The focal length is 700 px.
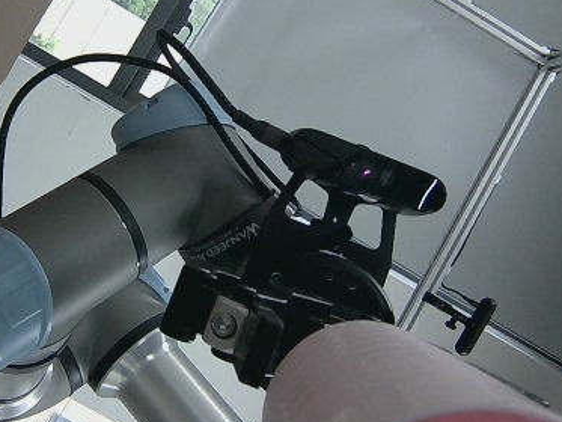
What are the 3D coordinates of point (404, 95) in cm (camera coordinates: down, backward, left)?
(-44.7, -273.2, -47.6)

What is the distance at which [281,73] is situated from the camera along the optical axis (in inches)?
104.72

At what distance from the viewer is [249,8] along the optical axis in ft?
8.631

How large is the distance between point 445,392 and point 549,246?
9.307ft

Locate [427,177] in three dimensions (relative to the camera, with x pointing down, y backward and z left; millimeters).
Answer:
(-19, -383, -78)

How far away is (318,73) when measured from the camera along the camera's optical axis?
2679mm

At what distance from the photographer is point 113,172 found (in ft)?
1.508

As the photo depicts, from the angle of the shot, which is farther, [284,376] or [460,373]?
[284,376]

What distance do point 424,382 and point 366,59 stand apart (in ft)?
8.569

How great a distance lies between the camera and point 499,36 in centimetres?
140.8

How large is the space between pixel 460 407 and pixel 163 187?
0.315 meters

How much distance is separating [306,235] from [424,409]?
8.88 inches

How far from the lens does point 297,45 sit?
266.2cm

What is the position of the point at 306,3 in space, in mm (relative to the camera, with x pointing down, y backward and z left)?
(-796, -2658, -100)

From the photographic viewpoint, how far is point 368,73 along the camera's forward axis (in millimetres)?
2706

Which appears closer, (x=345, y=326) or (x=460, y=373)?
(x=460, y=373)

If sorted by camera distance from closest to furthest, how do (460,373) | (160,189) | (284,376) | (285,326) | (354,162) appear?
(460,373) → (284,376) → (285,326) → (354,162) → (160,189)

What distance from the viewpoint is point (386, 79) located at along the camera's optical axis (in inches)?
106.99

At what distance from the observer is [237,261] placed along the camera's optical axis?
438 mm

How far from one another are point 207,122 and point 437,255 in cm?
99.8

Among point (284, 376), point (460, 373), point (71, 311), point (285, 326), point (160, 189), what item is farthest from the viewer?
point (160, 189)

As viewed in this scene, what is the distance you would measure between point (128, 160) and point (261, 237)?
12.7 centimetres

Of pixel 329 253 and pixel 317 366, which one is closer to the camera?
pixel 317 366
